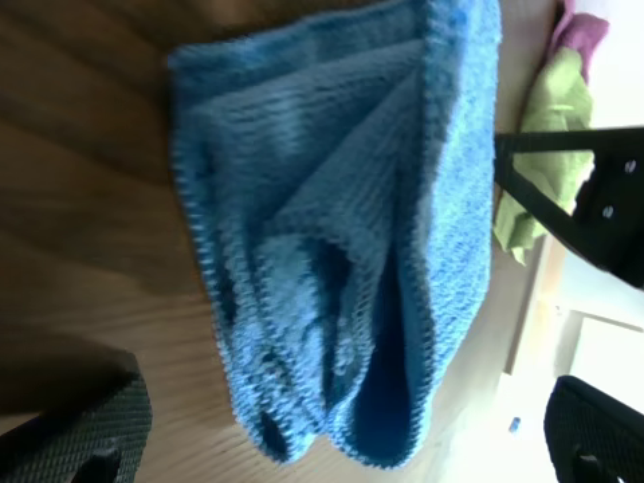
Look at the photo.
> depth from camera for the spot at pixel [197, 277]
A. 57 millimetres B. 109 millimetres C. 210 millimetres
B. 109 millimetres
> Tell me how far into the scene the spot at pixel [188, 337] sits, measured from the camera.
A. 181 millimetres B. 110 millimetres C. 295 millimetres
B. 110 millimetres
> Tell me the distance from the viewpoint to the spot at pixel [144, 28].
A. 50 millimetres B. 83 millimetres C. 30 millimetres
B. 83 millimetres
